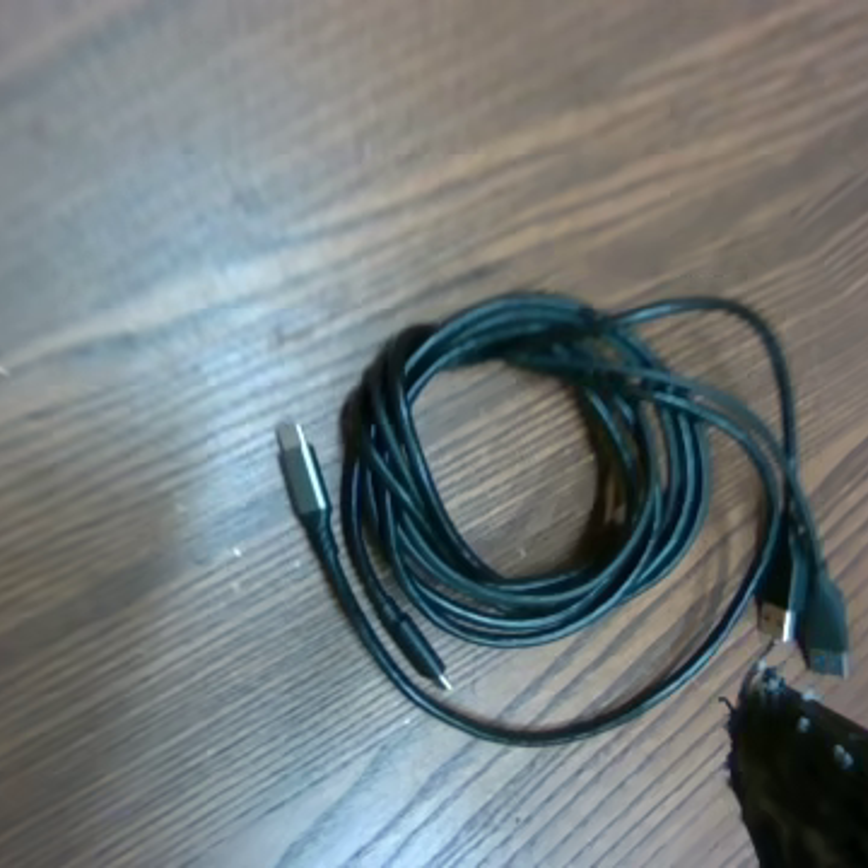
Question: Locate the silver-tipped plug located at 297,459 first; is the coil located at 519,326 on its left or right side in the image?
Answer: Right.

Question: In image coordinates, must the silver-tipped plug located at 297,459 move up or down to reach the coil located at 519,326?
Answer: Up.

